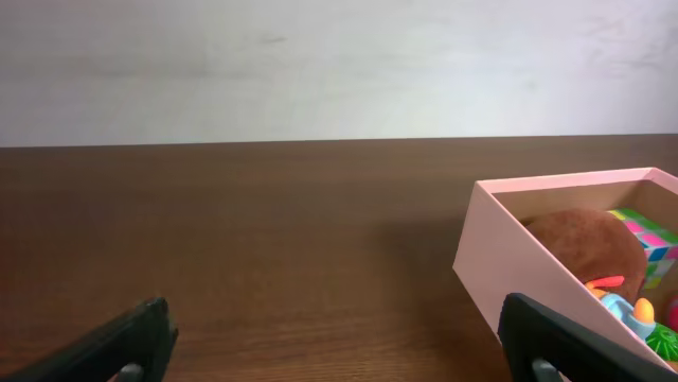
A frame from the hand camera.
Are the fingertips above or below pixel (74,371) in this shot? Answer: above
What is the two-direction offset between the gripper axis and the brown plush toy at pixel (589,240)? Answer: right by 20.4 cm, down by 8.5 cm
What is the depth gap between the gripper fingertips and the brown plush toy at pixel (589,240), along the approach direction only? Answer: about 16.1 cm
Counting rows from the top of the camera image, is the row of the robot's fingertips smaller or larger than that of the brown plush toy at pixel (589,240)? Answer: larger
